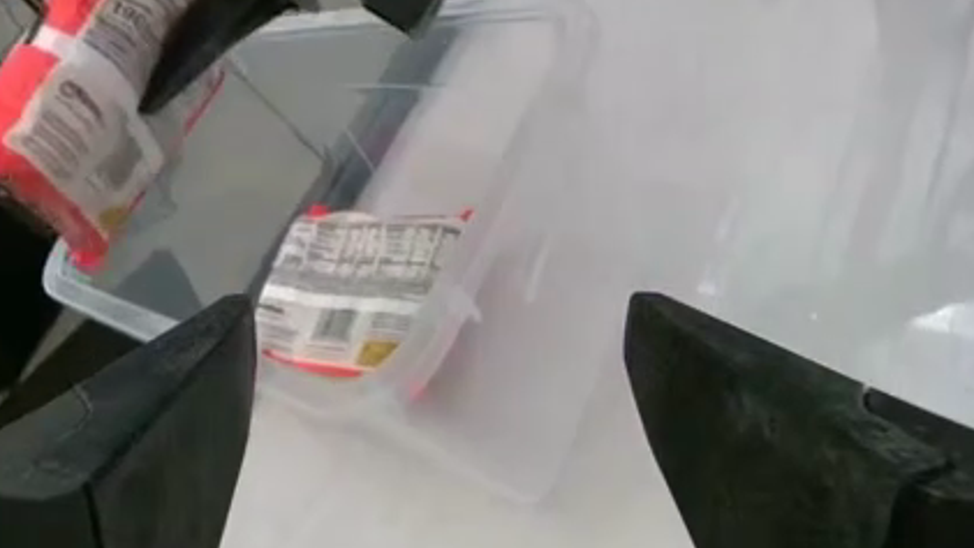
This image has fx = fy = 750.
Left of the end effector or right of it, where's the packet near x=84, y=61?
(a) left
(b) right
a
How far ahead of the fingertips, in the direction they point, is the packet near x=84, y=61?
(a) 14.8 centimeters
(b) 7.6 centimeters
a
